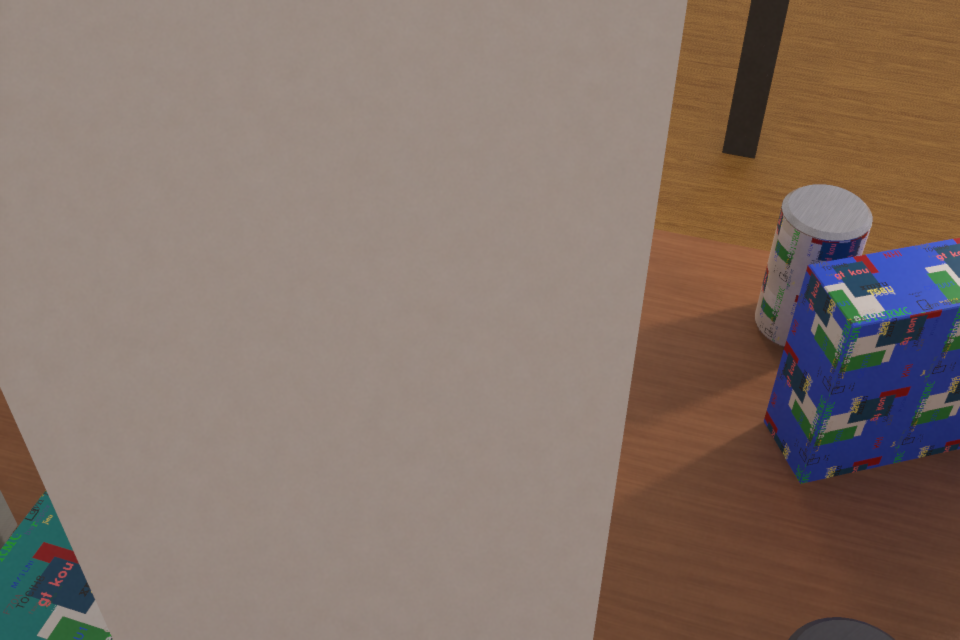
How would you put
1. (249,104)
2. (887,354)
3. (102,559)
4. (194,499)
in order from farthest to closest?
(887,354)
(102,559)
(194,499)
(249,104)

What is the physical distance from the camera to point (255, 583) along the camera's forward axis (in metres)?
0.419

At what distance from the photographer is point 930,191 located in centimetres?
253.0

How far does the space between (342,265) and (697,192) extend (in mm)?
2300

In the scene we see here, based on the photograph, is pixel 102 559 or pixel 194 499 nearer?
pixel 194 499

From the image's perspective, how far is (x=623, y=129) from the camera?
273mm

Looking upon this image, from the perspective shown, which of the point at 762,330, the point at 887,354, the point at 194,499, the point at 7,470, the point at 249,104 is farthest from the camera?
the point at 762,330

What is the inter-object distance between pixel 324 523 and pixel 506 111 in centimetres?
18.4

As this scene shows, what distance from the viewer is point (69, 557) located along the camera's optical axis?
660 millimetres

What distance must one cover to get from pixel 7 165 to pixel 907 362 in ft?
1.936

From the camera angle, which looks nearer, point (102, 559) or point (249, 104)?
point (249, 104)

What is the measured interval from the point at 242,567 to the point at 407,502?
0.076 metres

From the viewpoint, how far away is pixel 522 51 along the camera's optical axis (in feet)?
0.847

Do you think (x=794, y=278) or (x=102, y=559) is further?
(x=794, y=278)

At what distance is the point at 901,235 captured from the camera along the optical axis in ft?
7.925

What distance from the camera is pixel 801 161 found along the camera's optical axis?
2.612 m

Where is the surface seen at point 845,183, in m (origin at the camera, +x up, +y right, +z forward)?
(0.319, 0.853, 2.551)

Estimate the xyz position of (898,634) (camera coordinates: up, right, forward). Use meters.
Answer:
(-0.200, 0.266, 0.695)

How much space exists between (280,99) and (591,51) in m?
0.076

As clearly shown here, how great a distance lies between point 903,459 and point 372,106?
0.640m

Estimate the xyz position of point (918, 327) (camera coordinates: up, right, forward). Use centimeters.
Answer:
(-0.5, 27.6, 68.8)

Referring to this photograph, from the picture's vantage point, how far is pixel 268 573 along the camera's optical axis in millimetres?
414

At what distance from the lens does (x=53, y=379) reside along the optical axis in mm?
339
